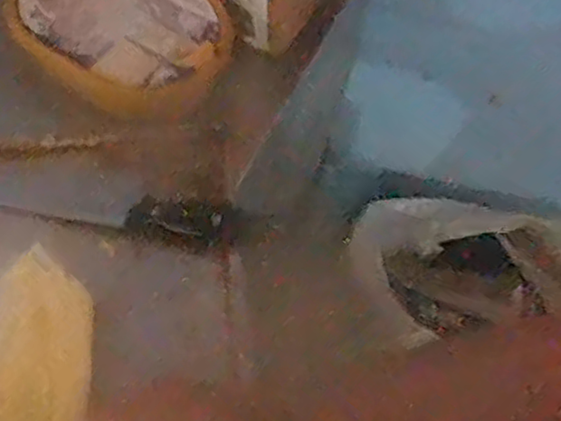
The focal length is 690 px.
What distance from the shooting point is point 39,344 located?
1.425 feet

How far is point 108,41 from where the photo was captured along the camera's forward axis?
511 millimetres

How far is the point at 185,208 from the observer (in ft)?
1.625

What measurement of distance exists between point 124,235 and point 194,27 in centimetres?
17.0

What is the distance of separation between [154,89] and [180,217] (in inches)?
3.83

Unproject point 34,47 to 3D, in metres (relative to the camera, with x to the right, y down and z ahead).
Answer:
(-0.192, -0.127, 0.512)

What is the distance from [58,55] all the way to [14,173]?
9.8 cm

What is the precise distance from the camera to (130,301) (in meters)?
0.488

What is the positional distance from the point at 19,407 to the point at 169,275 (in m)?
0.133

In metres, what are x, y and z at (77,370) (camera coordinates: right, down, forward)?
(-0.132, 0.103, 0.446)

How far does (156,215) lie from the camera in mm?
492

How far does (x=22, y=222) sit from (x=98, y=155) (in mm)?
76

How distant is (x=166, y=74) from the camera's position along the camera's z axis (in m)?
0.502

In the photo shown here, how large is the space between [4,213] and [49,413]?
156mm

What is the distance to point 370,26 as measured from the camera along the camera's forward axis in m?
0.440

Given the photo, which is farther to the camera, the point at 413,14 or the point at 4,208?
the point at 4,208

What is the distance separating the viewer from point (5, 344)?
16.62 inches

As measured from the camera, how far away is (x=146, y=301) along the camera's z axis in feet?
1.602

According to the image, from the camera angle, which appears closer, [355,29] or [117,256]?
[355,29]

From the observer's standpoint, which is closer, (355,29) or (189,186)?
(355,29)

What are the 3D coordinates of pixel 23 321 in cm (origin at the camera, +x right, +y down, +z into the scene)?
(-16.4, 7.2, 43.2)
